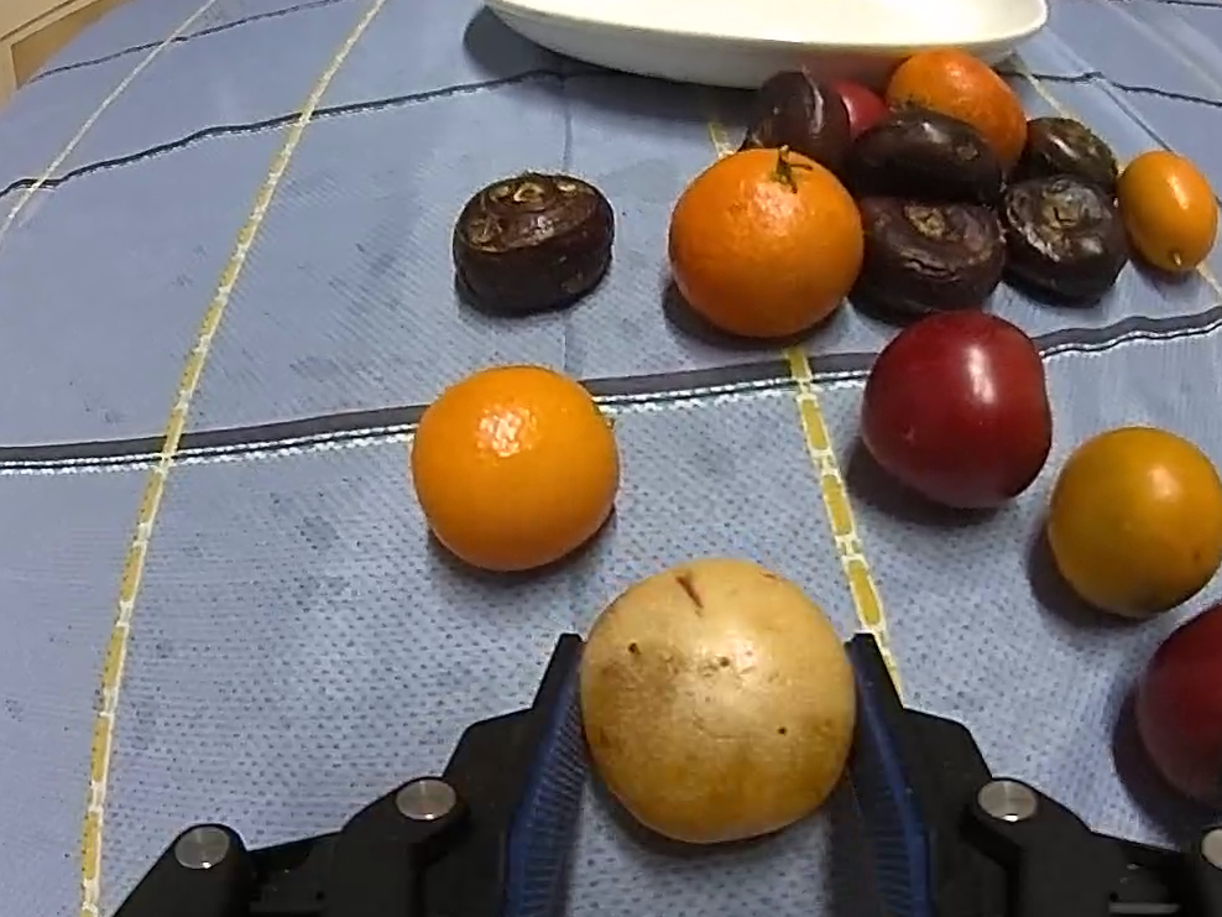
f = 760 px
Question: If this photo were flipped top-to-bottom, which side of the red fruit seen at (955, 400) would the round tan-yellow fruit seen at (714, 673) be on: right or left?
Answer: left

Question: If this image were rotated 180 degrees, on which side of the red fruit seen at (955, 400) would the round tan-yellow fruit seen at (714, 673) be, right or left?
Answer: right

